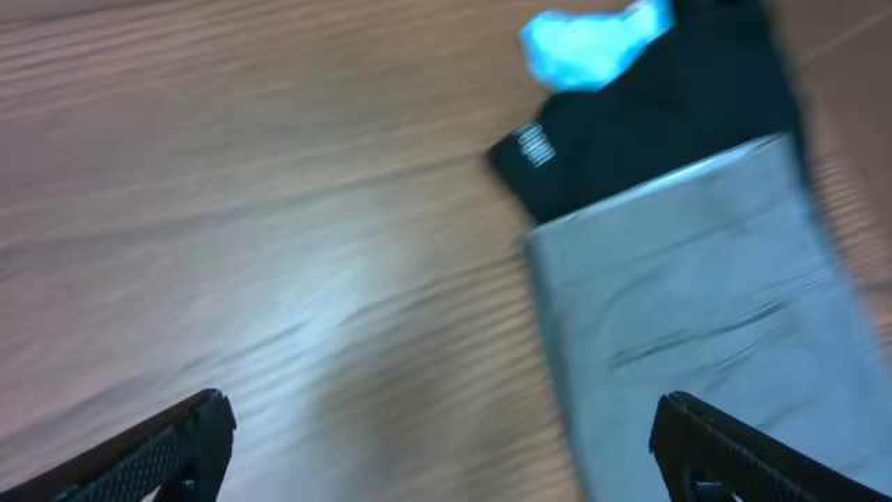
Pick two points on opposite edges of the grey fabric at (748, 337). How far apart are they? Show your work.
Real size ≈ 22.4 cm
Edges: (556, 392), (862, 306)
Size in pixels = √((862 - 556)² + (392 - 306)²) = 318 px
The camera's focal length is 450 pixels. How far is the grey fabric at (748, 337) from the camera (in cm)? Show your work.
Distance from the camera = focal length · real size / size in pixels = 450 · 22.4 / 318 = 31.7 cm
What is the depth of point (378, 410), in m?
0.298
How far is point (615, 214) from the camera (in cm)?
30.8
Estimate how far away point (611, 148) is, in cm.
32.2
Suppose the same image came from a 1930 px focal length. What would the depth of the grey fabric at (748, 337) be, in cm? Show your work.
Distance from the camera = focal length · real size / size in pixels = 1930 · 22.4 / 318 = 135.9 cm
